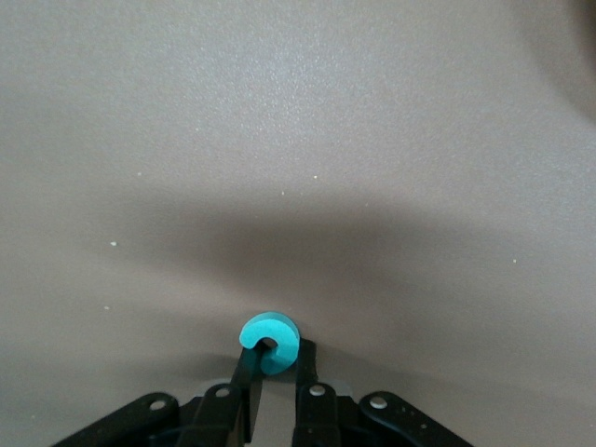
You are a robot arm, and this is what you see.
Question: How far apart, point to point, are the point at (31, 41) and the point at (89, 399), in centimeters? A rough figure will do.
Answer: 15 centimeters

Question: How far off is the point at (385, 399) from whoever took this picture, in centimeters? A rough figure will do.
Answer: 11 centimeters

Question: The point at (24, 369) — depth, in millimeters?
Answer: 158 millimeters

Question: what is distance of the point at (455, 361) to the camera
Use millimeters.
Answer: 158 millimeters

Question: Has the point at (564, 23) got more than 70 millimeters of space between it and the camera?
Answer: yes

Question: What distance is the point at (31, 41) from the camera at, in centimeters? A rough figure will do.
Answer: 13 centimeters

